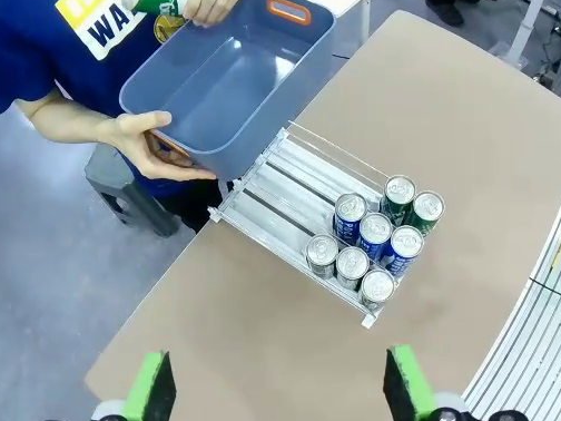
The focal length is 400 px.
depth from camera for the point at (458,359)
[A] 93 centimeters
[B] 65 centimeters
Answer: [B] 65 centimeters
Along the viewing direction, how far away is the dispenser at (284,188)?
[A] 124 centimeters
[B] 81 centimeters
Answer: [B] 81 centimeters
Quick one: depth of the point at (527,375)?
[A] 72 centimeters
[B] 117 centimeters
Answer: [A] 72 centimeters
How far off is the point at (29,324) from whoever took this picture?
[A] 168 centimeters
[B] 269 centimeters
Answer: [A] 168 centimeters
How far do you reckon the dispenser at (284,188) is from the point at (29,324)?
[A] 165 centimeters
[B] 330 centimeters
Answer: [A] 165 centimeters
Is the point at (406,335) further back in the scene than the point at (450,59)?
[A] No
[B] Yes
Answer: [A] No
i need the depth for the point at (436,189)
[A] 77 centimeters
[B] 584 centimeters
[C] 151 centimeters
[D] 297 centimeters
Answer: [A] 77 centimeters
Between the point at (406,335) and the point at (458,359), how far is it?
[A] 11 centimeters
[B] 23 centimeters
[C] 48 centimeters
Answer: [A] 11 centimeters
